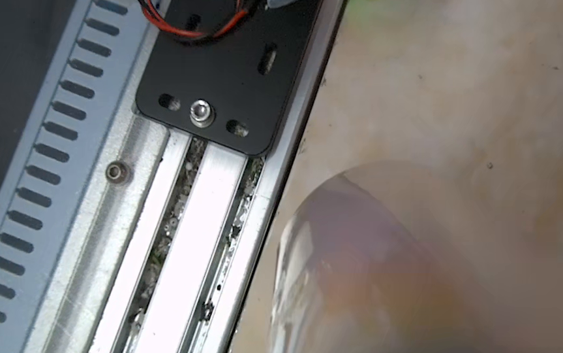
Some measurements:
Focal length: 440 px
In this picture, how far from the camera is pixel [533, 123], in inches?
8.6in
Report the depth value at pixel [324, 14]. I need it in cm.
22.7cm
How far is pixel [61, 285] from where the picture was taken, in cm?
20.8cm
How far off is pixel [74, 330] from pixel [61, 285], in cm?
2.1cm
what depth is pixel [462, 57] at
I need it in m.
0.225m
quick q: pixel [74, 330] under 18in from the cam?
yes
